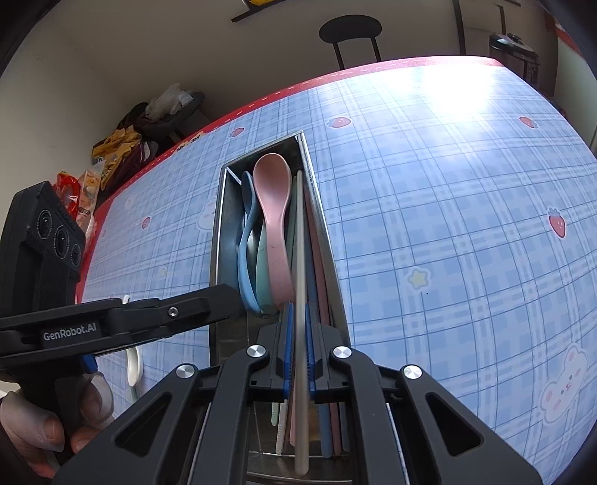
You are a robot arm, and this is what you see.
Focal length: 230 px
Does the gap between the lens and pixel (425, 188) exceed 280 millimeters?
No.
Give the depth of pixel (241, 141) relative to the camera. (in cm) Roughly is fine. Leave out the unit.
32
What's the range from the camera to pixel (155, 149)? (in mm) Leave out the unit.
743
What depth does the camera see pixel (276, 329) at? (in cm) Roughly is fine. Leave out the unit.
10
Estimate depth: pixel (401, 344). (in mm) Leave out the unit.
133
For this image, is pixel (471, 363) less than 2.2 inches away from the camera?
No.
